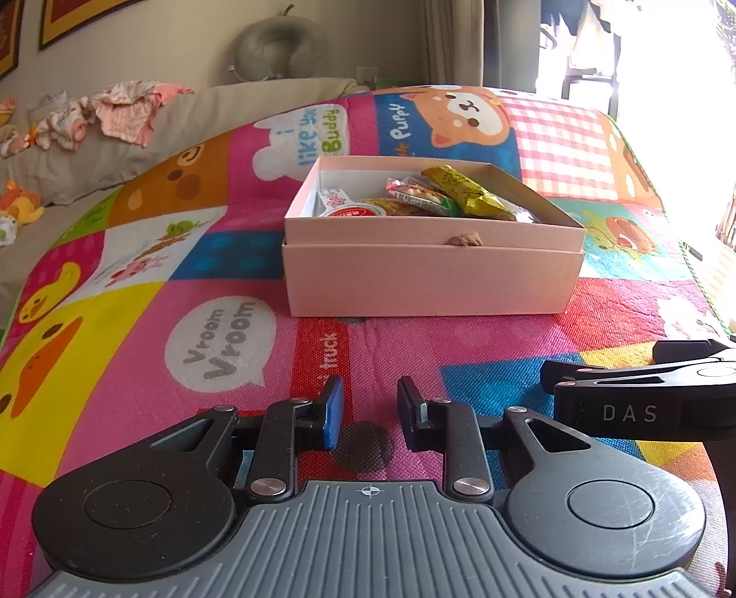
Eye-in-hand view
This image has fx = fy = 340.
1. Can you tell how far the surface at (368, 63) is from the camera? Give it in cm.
About 104.8 cm
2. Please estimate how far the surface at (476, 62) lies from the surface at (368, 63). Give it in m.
About 0.553 m
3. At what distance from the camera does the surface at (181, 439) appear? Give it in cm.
About 7.3 cm
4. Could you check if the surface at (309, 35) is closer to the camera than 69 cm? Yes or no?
No
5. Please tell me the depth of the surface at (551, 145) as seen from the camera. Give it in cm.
About 43.2 cm
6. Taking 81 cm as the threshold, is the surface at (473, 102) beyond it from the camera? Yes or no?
No
